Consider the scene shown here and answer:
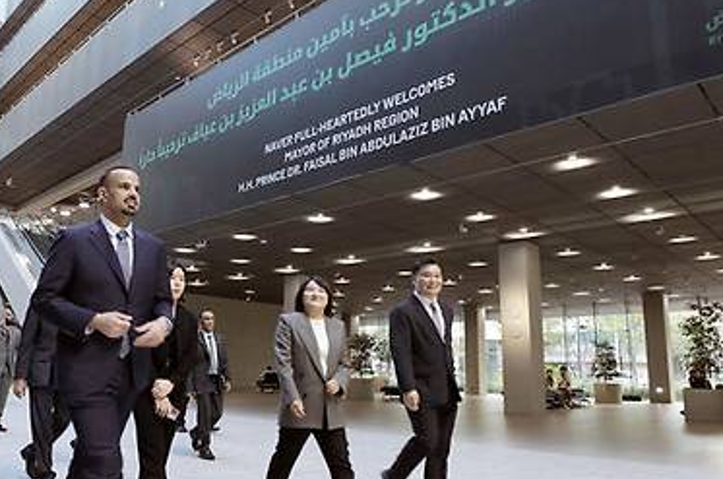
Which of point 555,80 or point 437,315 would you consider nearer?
point 437,315

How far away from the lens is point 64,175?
73.2 feet

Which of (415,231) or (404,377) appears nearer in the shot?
(404,377)

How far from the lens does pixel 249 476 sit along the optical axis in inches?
213

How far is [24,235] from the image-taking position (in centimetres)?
1846

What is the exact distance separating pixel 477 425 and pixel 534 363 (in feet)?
10.6

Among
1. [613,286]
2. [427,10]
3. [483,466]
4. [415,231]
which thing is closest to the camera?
[483,466]

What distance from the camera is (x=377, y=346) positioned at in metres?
23.8

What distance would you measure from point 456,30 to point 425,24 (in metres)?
0.55

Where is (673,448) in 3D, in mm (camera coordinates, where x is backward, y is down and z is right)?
(-8359, 2663, 3925)

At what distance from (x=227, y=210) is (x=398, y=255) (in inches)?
249

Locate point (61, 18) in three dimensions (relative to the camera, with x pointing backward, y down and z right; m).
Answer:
(-18.71, -6.66, -9.08)

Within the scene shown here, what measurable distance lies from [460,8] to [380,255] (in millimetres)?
8502

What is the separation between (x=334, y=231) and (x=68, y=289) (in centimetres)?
1022

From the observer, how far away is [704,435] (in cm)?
1042

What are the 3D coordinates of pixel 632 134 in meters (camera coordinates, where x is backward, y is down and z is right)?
(-7.61, -1.19, 3.07)

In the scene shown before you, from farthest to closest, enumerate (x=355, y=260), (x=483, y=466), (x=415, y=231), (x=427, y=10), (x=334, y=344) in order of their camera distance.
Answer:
(x=355, y=260) → (x=415, y=231) → (x=427, y=10) → (x=483, y=466) → (x=334, y=344)

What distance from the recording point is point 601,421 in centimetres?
1312

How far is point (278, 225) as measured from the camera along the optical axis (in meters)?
11.8

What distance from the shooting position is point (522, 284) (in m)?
14.3

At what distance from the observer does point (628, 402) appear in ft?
77.7

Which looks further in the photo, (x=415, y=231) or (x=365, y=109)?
(x=415, y=231)

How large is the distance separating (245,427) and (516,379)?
6.61 metres
